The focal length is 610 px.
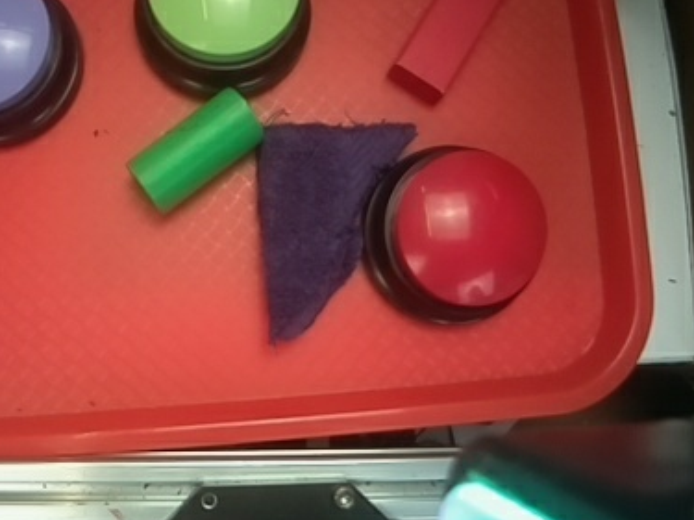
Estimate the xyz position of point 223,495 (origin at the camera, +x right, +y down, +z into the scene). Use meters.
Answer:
(-0.052, 0.102, 0.253)

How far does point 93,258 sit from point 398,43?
190 mm

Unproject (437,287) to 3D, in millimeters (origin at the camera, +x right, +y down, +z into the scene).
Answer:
(41, 13, 287)

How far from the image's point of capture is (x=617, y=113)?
13.47 inches

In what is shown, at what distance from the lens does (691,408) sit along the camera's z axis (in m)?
0.36

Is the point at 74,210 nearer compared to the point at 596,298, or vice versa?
the point at 74,210

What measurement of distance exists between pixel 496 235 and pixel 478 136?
0.07 meters

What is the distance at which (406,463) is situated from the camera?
0.29 metres

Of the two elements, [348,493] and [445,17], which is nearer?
[348,493]

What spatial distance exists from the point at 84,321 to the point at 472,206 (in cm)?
18.9

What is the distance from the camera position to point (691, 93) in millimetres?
381

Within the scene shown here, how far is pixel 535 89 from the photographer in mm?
346

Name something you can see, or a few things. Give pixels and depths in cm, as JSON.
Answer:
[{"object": "red button", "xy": [463, 230], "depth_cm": 28.9}, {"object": "red rectangular block", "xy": [454, 19], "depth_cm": 32.4}, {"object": "red tray", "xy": [32, 365], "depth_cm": 27.0}, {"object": "small green cylinder", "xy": [193, 148], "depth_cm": 27.3}, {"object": "purple cloth", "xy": [313, 215], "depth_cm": 29.1}]

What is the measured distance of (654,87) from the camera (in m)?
0.38

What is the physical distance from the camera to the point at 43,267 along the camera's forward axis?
0.911ft

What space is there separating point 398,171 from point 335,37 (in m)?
0.08

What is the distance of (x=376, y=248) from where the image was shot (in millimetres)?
297
